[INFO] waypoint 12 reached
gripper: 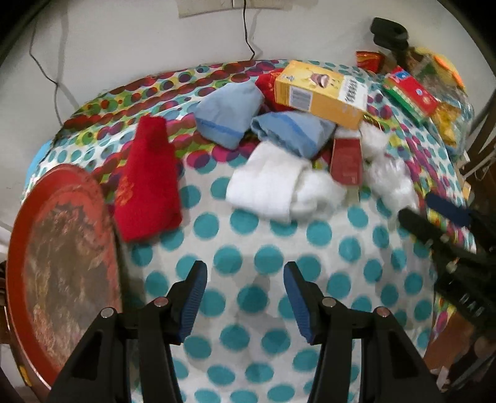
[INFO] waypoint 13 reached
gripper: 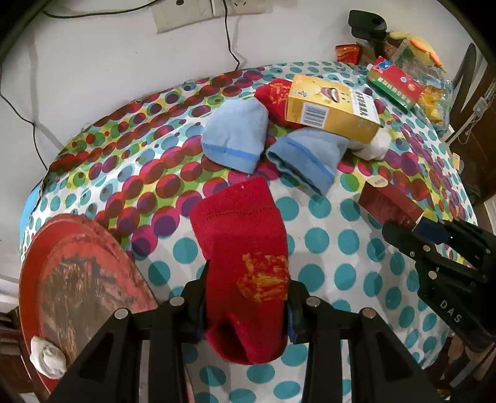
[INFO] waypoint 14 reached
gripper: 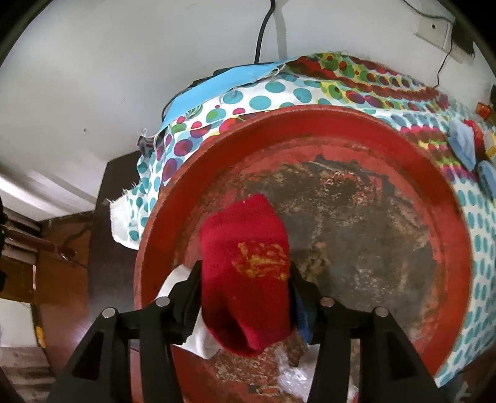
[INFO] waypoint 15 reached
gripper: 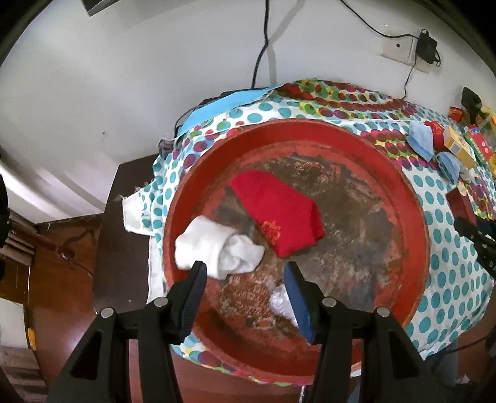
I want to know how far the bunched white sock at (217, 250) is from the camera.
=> 170 millimetres
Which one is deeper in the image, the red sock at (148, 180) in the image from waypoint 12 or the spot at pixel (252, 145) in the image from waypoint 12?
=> The spot at pixel (252, 145) in the image from waypoint 12
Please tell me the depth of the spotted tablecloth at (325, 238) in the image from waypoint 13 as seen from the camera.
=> 159 millimetres
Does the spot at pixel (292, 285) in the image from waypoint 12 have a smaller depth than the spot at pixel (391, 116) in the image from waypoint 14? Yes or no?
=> Yes
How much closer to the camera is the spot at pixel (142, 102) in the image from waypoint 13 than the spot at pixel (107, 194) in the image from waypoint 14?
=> 177 millimetres
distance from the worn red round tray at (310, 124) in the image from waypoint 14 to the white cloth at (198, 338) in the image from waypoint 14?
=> 200 millimetres
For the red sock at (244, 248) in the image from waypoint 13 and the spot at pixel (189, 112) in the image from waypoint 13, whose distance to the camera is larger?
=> The spot at pixel (189, 112) in the image from waypoint 13
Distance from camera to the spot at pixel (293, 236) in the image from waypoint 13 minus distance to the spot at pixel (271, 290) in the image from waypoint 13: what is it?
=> 83 millimetres
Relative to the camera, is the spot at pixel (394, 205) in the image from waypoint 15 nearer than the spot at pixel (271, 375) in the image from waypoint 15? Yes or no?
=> No
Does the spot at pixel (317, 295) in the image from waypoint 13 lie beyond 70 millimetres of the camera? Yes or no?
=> Yes
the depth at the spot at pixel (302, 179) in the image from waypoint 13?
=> 164 millimetres
